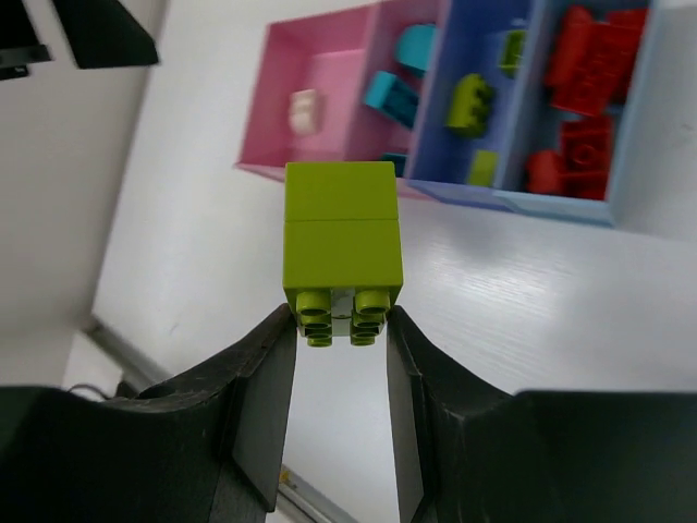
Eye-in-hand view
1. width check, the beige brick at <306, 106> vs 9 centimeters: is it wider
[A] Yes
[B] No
B
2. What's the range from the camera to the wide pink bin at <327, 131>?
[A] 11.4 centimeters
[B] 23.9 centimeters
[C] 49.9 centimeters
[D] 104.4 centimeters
C
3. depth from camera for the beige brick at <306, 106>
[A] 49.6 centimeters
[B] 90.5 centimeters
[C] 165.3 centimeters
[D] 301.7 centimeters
A
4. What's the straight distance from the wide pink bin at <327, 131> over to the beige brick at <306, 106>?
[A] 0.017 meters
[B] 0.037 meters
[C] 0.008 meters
B
